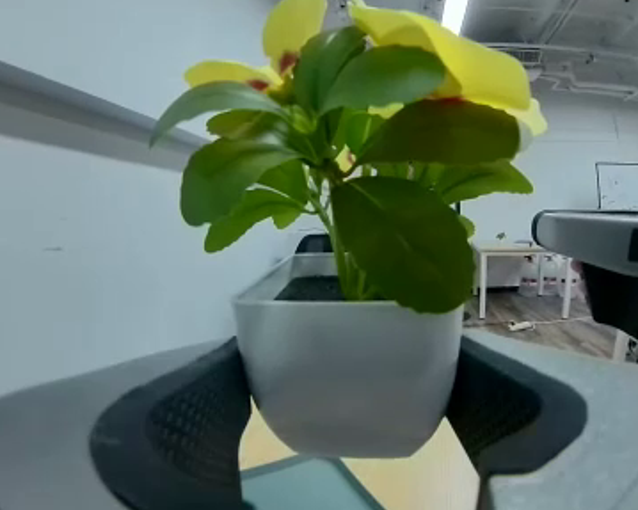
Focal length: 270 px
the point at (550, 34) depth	6.1 ft
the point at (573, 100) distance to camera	8.3 ft
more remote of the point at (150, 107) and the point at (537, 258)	The point at (537, 258)
